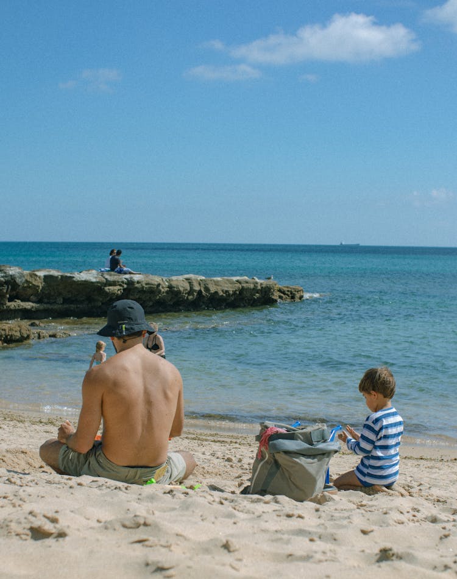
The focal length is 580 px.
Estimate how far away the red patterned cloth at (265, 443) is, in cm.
434.8
